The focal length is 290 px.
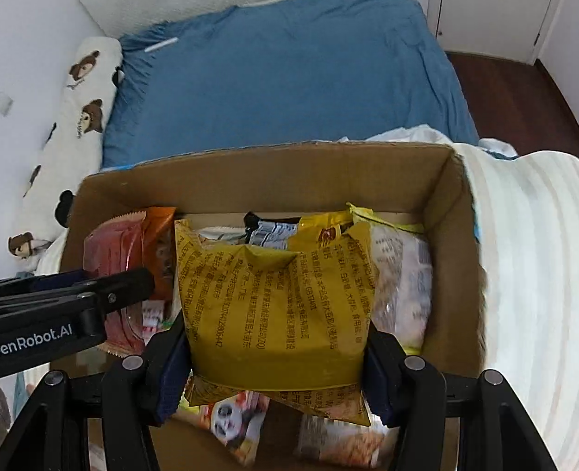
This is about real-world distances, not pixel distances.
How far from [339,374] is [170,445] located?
8.20 inches

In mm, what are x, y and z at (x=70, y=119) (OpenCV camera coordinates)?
(-842, -452, 799)

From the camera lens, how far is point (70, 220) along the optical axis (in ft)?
0.72

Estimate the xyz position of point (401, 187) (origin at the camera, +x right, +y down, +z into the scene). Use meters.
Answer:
(0.084, -0.036, 0.201)

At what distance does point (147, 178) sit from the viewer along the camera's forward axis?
0.22 metres

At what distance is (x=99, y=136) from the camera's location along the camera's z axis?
2.681 feet

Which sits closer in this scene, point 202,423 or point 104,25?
point 202,423

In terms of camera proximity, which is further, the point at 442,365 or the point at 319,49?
the point at 319,49

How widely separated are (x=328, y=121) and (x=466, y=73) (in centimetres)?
117.5

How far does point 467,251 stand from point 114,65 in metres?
1.31

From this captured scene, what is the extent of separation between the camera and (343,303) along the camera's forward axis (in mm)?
91

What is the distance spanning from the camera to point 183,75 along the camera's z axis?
87.4 cm

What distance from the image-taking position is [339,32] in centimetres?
78.5

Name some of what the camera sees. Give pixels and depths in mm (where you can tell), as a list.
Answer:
- yellow bag (274,302): 96 mm
- striped blanket (547,269)

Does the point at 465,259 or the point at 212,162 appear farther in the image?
the point at 212,162

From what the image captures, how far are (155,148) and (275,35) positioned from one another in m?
0.58

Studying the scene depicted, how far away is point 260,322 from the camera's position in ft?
0.30

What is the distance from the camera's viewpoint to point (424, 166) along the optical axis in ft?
0.56
